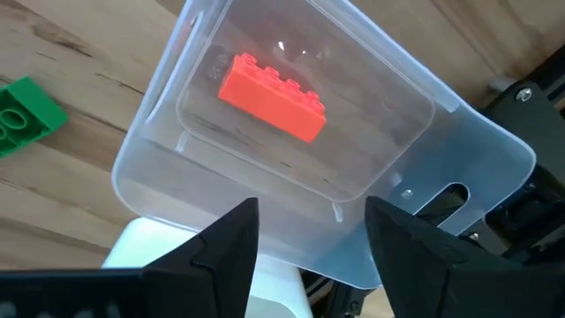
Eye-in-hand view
Operator question: is the green block @ 32,116 on the right of the gripper? (yes/no)
No.
I'm the arm. In my wrist camera, how far is the green block @ 32,116 above or below where I'm pointing?
Up: 0.019 m.
How far must the jaws travel forward to reach the level of the green block @ 32,116?
Approximately 0.077 m.
